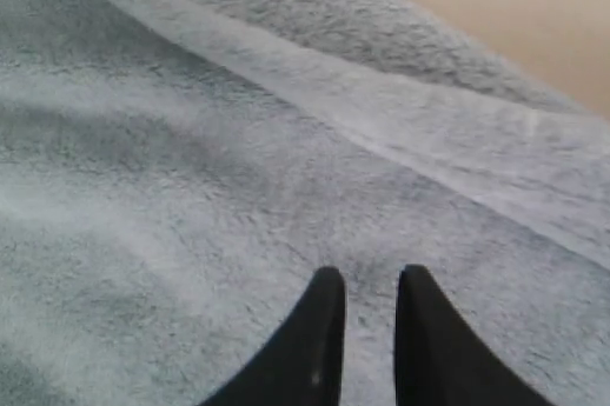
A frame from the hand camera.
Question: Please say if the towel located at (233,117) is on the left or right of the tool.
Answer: left

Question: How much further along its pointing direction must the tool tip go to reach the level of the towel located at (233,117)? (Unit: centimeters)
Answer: 7.7 cm

